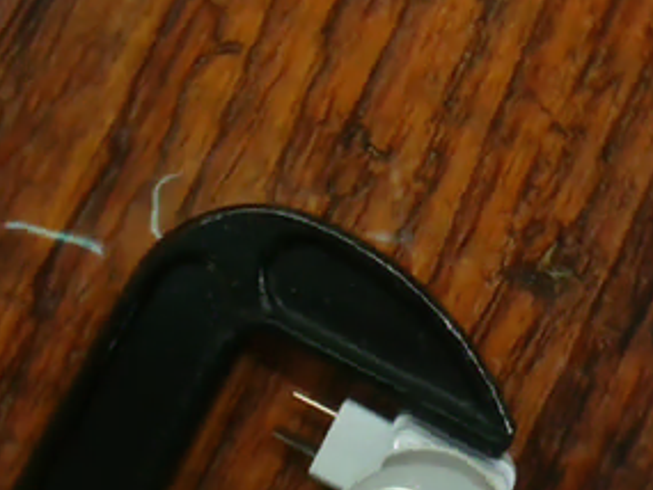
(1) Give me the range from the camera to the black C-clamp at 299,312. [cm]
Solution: around 34.7 cm
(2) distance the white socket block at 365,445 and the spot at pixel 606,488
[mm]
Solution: around 84 mm
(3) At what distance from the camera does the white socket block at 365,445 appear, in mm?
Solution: around 342 mm
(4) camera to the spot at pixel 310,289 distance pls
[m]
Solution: around 0.346 m
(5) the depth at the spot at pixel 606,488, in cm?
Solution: around 34.5 cm
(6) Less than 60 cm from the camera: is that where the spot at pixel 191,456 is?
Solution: yes
